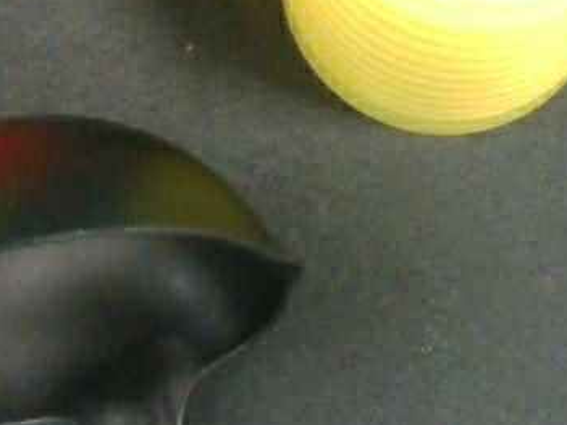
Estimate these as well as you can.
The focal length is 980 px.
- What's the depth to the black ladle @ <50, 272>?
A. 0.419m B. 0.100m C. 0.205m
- C.
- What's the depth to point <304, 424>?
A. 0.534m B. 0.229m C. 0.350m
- B.
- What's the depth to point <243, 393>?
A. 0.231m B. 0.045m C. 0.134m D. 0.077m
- A.
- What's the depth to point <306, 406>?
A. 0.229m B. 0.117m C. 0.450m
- A.
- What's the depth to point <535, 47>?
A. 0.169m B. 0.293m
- A.
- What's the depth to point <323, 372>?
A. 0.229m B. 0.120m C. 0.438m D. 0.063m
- A.
